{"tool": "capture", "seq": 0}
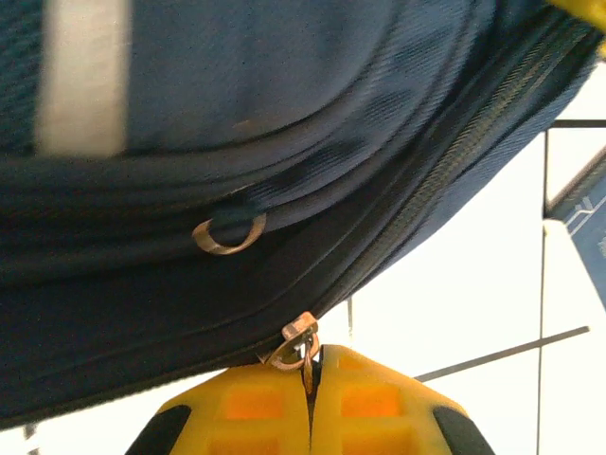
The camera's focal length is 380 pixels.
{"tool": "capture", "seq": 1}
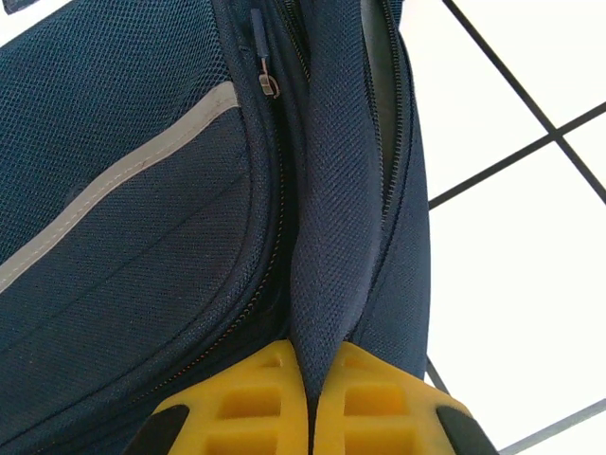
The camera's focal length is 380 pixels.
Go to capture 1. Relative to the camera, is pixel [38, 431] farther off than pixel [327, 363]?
Yes
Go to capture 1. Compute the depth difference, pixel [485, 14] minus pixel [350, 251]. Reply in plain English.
The gap is 0.100 metres.
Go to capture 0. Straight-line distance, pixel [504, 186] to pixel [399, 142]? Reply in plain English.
About 0.074 metres apart.
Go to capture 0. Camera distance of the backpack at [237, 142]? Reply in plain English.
I'd estimate 0.083 metres.
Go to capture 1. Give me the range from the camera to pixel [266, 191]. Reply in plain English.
Close to 0.124 metres.
